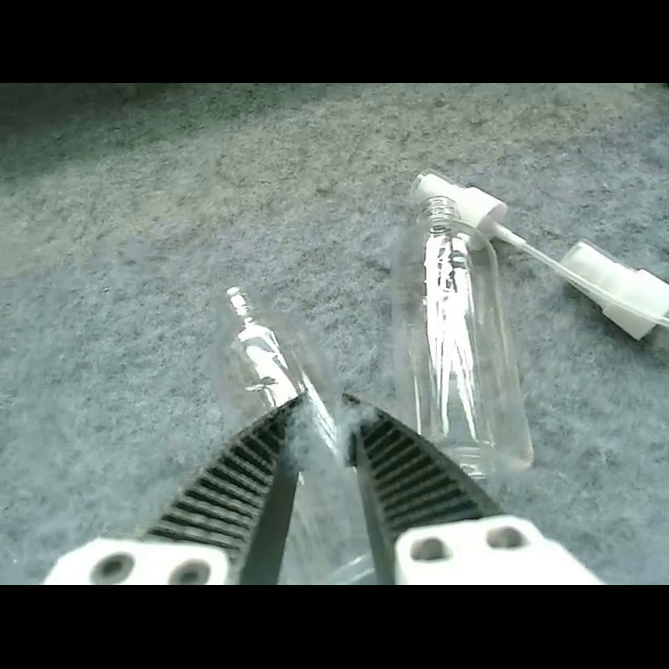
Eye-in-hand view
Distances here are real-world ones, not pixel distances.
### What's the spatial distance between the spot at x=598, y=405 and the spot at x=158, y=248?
The distance is about 21.0 centimeters.

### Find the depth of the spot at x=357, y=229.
Maybe 23.2 centimeters.

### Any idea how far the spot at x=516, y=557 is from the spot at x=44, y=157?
roughly 32.8 centimeters

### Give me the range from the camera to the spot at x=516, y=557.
Close to 7.3 centimeters.

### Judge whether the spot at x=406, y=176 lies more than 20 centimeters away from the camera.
yes

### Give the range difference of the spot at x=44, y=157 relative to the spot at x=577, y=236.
It's 7.2 centimeters farther away.

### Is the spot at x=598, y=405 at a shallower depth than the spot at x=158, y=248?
yes

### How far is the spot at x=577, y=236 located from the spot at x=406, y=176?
Roughly 8.8 centimeters in a straight line.

